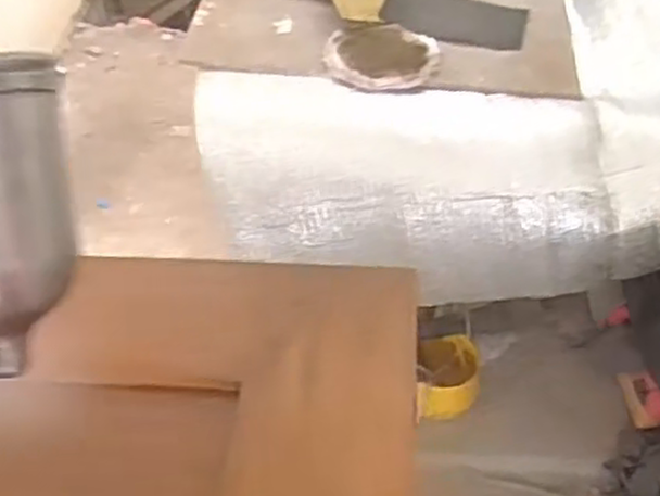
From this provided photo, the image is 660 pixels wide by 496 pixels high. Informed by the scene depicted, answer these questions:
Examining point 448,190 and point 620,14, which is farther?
point 620,14

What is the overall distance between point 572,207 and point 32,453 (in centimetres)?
78.1

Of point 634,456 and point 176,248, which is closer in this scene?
point 634,456

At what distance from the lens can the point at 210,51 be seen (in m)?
1.338

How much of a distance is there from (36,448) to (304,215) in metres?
0.673

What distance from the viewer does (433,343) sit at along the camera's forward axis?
72.56 inches

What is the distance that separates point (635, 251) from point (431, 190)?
291 millimetres

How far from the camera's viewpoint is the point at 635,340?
1685 mm

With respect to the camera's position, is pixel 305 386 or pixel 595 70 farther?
pixel 595 70

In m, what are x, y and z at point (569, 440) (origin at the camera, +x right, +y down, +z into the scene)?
(0.579, 0.465, 1.999)

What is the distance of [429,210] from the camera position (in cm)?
114.5

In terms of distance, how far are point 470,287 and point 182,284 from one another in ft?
1.818

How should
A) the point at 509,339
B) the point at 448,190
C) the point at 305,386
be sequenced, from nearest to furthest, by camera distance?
1. the point at 305,386
2. the point at 448,190
3. the point at 509,339

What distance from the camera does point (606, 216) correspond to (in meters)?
1.111

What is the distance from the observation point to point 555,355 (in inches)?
78.46

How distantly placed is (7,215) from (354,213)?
831mm

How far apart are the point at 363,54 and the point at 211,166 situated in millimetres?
295

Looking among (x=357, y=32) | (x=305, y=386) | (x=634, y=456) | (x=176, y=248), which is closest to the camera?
(x=305, y=386)

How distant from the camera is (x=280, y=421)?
63.7 cm

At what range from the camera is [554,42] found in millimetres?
1348

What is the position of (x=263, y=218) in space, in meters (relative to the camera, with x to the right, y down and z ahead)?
(-0.097, -0.042, 1.209)

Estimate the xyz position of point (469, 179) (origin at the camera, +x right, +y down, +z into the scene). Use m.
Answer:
(0.189, -0.093, 1.127)

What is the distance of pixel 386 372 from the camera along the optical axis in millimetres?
664
